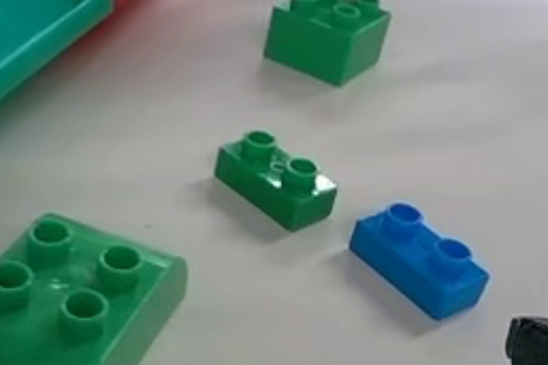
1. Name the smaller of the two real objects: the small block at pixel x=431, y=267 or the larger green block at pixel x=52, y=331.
The small block
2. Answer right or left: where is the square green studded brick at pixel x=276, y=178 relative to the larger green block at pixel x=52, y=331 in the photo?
Right
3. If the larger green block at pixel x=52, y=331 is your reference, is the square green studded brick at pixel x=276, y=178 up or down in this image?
Up
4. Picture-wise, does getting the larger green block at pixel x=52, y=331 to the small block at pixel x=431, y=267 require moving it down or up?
Up
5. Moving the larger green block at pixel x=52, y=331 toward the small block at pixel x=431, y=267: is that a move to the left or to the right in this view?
Right
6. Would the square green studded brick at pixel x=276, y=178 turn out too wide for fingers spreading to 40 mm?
No
